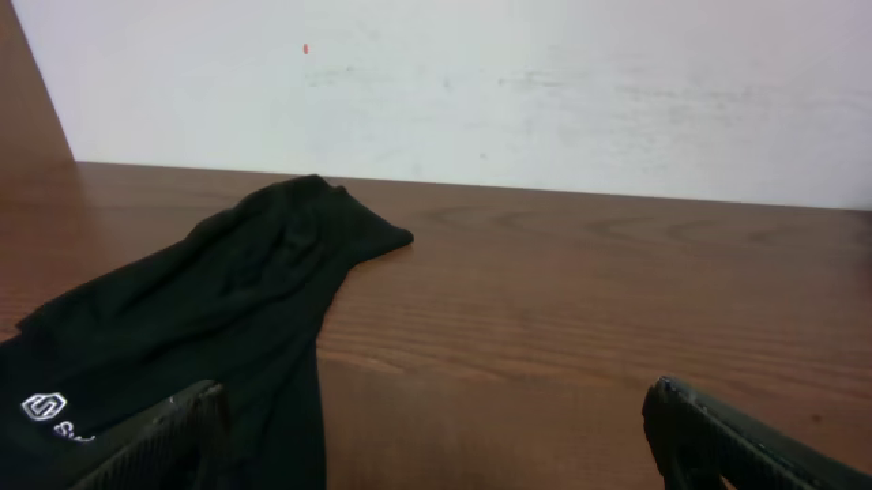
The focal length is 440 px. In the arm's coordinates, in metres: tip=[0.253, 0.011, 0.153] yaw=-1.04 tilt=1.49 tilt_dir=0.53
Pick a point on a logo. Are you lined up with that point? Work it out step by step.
Logo: pixel (44, 406)
Going straight down, the gripper lands: below the picture
Error right in the picture ≈ -0.208 m
Error up in the picture ≈ 0.096 m
Picture right, in the arm's axes = (cos(yaw), sin(yaw)) = (cos(-1.04), sin(-1.04)) = (0.506, -0.862)
Picture up, in the arm's axes = (-sin(yaw), cos(yaw)) = (0.862, 0.506)
Move = error right × picture right + error up × picture up = -0.208 × (0.506, -0.862) + 0.096 × (0.862, 0.506) = (-0.022, 0.228) m
Target = tip + move = (0.253, 0.011) + (-0.022, 0.228) = (0.231, 0.239) m
Length of the move = √((-0.022)² + 0.228²) = 0.229 m
Lined up (within 0.02 m)? 0.229 ≥ 0.02, so no
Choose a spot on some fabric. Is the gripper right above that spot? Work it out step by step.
Fabric: pixel (205, 313)
Going straight down, the gripper lands: below the picture
Error right in the picture ≈ -0.165 m
Error up in the picture ≈ 0.189 m
Picture right, in the arm's axes = (cos(yaw), sin(yaw)) = (cos(-1.04), sin(-1.04)) = (0.506, -0.862)
Picture up, in the arm's axes = (-sin(yaw), cos(yaw)) = (0.862, 0.506)
Move = error right × picture right + error up × picture up = -0.165 × (0.506, -0.862) + 0.189 × (0.862, 0.506) = (0.079, 0.238) m
Target = tip + move = (0.253, 0.011) + (0.079, 0.238) = (0.332, 0.249) m
Length of the move = √(0.079² + 0.238²) = 0.251 m
Lined up (within 0.02 m)? 0.251 ≥ 0.02, so no
